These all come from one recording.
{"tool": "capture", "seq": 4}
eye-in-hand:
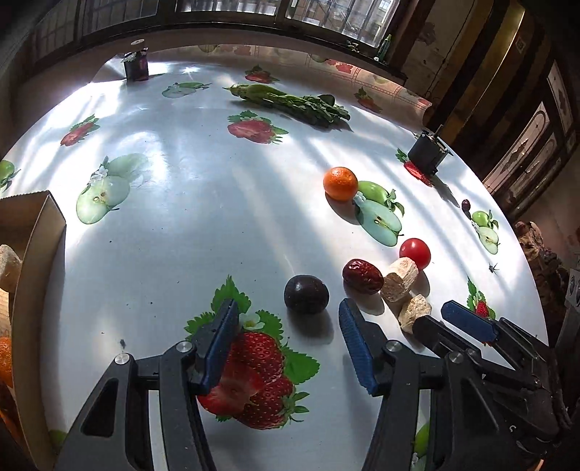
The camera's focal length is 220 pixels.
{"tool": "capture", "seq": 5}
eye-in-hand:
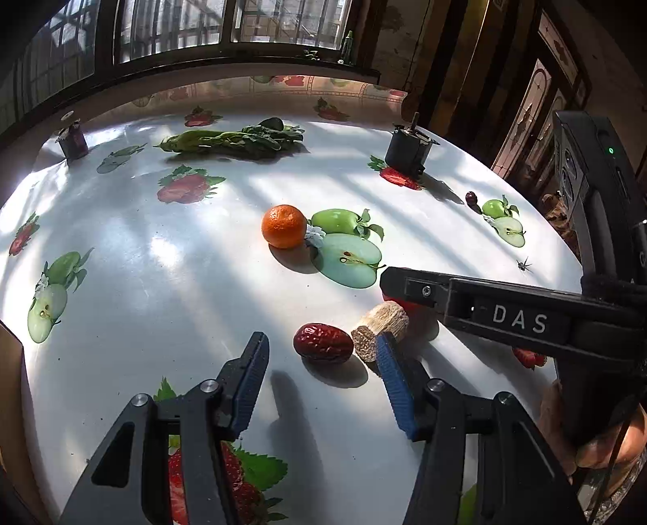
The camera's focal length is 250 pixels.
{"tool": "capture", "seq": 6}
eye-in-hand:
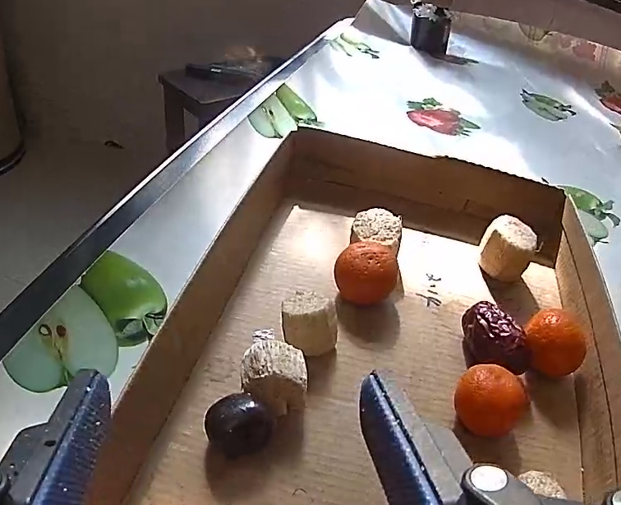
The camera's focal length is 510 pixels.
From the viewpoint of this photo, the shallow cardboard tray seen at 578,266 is 28 cm away.
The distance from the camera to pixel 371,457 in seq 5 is 10 cm.
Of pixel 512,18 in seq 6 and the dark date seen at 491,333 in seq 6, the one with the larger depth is pixel 512,18 in seq 6.
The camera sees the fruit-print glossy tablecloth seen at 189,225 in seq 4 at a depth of 15 cm.
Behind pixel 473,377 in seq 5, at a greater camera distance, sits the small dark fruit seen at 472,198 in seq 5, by 16 cm.
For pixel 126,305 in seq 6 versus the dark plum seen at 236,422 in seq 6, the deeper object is pixel 126,305 in seq 6.
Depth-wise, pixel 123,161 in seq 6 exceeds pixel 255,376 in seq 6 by 160 cm.
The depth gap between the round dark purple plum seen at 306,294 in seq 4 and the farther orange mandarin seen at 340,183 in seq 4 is 6 cm.
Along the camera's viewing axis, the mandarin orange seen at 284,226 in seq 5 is 17 cm out.
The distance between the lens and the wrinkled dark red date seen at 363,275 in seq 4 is 15 cm.
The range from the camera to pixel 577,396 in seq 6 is 23 cm.
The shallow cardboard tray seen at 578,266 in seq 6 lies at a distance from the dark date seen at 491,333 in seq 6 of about 10 cm.
